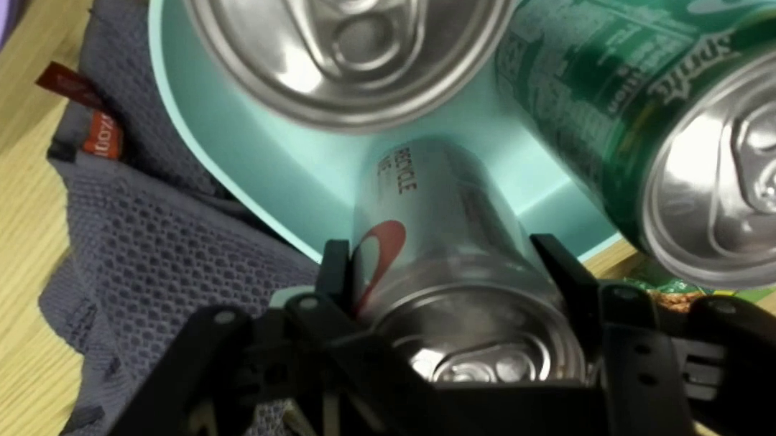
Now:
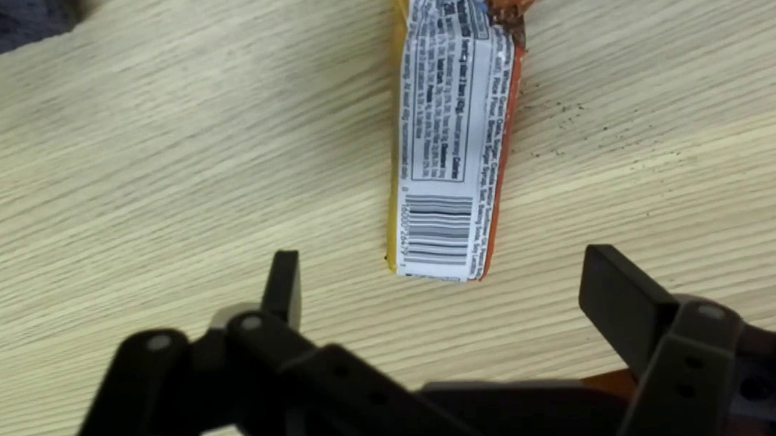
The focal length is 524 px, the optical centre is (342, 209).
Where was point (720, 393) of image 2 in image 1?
on the gripper
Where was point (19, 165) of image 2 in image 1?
out of view
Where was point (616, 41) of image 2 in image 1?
hidden
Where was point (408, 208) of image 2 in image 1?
out of view
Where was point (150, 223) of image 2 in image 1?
out of view
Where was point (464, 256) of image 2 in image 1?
out of view
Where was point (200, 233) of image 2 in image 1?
out of view
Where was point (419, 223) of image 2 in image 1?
out of view
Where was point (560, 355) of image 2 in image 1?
out of view
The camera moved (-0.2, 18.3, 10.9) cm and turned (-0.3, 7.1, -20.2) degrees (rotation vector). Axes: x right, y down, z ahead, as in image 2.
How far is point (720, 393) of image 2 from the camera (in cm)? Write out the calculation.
Same point in image 1: it moves with the camera, so can't triangulate
Estimated depth ≈ 8.1 cm
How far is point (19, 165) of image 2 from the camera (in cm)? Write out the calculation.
Same point in image 1: out of view, so can't triangulate
Estimated depth ≈ 22.8 cm
